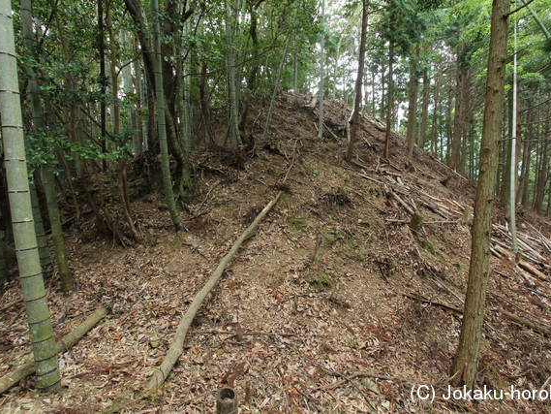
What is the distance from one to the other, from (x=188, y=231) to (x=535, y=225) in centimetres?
1401

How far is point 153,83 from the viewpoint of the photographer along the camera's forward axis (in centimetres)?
632

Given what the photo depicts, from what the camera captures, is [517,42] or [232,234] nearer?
[232,234]

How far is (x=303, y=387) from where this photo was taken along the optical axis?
3.31 m

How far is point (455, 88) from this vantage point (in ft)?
52.1

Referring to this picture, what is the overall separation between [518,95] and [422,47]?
15.9 ft

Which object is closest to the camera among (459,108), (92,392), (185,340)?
(92,392)

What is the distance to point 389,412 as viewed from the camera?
322 cm

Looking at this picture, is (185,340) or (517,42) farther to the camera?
(517,42)

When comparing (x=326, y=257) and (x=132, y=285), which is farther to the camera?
(x=326, y=257)

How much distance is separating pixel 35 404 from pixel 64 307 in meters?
1.88

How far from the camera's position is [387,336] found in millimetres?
4350

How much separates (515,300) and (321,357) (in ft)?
17.0

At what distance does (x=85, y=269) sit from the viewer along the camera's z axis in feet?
16.7

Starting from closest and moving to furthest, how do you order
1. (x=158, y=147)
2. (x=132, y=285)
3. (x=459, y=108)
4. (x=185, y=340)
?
(x=185, y=340) < (x=132, y=285) < (x=158, y=147) < (x=459, y=108)

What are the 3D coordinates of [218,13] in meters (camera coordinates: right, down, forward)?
(-1.34, -4.56, 6.29)

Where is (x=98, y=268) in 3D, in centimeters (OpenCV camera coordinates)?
(-335, 115, 511)

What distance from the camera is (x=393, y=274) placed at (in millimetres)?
5740

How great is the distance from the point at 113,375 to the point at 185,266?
7.37ft

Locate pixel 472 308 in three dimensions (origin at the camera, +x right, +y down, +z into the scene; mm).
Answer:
(2670, 1381, 3541)

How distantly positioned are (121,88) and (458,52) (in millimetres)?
16739

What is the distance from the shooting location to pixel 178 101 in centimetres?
649

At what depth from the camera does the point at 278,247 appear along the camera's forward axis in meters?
5.88
